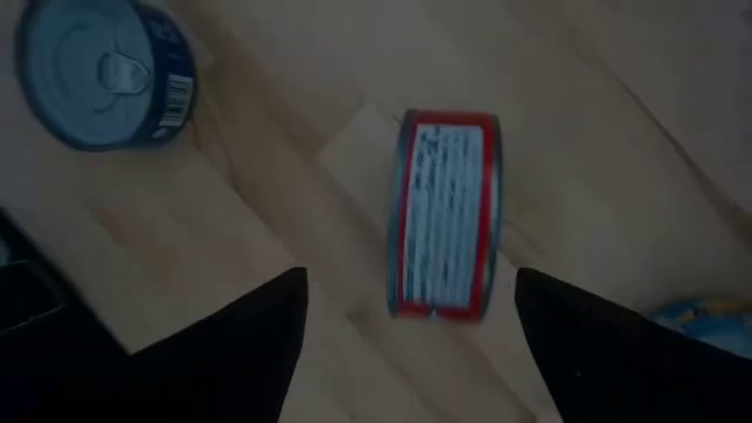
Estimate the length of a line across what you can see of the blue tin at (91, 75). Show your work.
Actual size ≈ 8.9 cm
Endpoints: (17, 75), (194, 75)
Size in the image = 194 - 17 = 177 px
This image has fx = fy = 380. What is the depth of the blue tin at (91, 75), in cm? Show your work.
Distance = focal length × actual size / size in the image = 380 × 8.9 / 177 = 19.1 cm
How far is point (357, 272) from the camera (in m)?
0.214
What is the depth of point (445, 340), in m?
0.211
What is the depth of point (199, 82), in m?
0.214
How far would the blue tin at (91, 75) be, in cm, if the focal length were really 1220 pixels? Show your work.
Distance = focal length × actual size / size in the image = 1220 × 8.9 / 177 = 61.3 cm
